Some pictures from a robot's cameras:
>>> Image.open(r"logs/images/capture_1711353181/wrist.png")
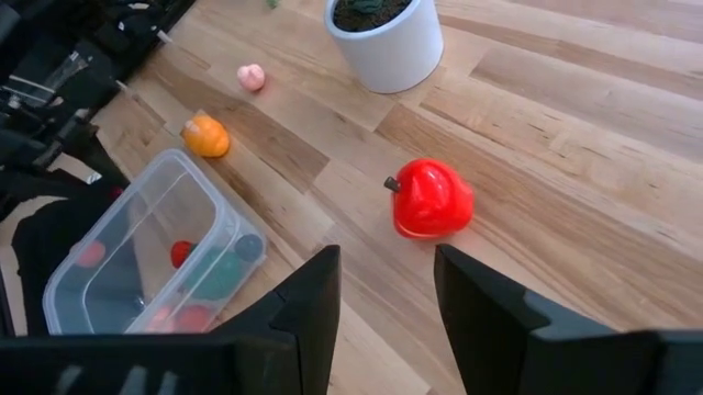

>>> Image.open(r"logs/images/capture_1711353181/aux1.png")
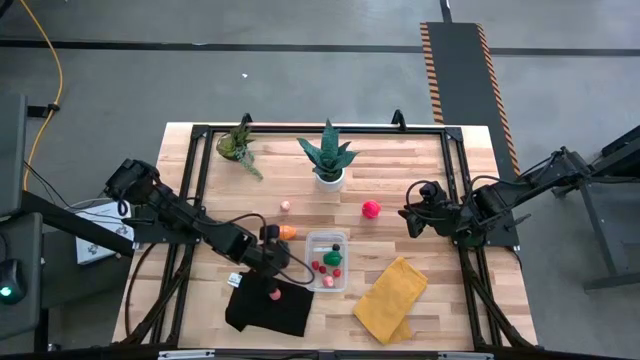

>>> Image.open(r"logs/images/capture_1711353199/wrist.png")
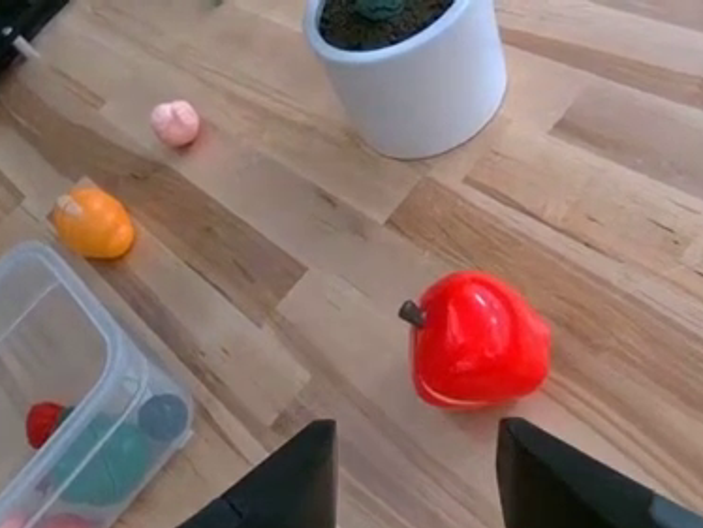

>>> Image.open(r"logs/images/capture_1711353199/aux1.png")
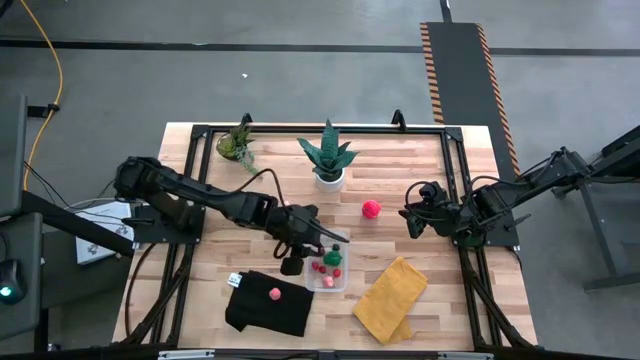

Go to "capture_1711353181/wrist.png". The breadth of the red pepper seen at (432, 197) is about 6 cm.
